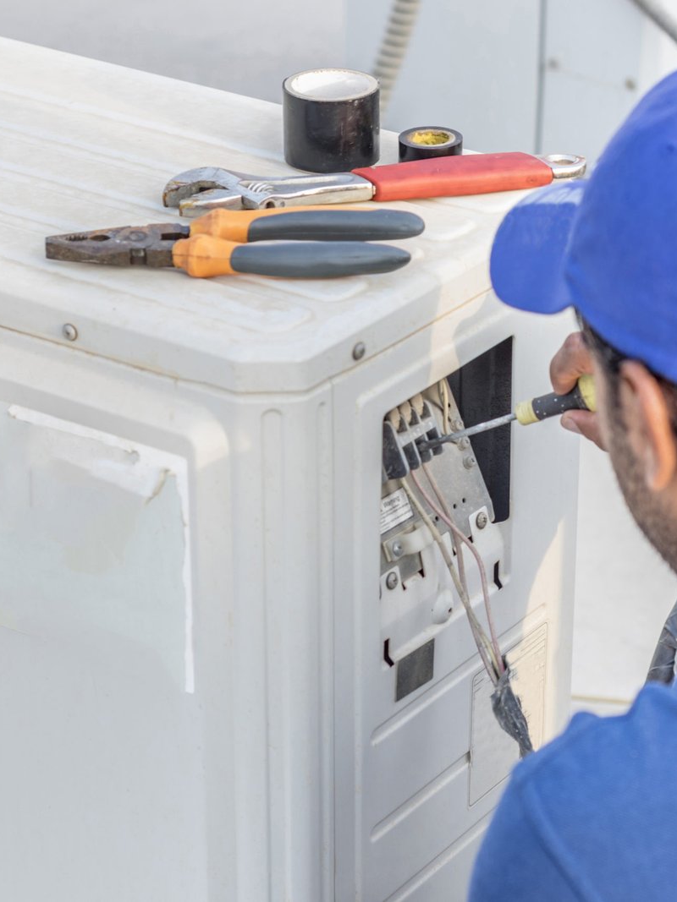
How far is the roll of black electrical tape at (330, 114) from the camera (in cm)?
185.4
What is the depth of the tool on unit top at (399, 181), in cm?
181.8
